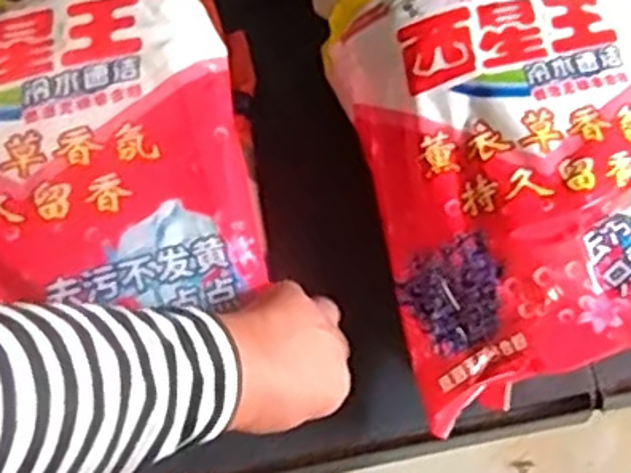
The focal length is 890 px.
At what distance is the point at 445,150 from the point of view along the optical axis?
21.22 inches

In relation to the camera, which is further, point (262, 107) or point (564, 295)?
point (262, 107)

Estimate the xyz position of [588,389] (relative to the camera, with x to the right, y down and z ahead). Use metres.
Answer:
(0.182, 0.102, 0.581)

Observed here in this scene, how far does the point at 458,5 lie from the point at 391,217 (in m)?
0.14

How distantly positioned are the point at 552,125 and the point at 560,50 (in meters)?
0.06

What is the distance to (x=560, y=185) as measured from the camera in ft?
1.70

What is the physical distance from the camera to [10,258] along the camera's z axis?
1.720ft

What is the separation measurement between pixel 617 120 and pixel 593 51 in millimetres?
51

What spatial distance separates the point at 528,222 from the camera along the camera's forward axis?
0.51 metres

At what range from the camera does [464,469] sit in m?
0.72

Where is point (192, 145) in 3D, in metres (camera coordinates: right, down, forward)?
(-0.073, -0.055, 0.550)

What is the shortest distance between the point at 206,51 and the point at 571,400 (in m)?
0.33

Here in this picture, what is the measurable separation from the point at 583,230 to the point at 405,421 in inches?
6.76

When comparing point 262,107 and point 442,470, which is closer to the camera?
point 442,470

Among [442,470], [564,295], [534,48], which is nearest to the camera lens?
[564,295]

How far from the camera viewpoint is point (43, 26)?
0.58 metres

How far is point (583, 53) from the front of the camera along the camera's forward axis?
1.825 ft

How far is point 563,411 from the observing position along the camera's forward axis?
1.926ft

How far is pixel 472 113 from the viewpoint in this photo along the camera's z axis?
1.768 feet

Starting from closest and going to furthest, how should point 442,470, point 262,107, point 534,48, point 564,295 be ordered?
point 564,295 → point 534,48 → point 442,470 → point 262,107

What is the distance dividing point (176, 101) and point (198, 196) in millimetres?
66

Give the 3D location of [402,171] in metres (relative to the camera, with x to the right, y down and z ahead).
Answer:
(0.055, -0.040, 0.552)

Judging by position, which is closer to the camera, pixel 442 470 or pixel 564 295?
pixel 564 295
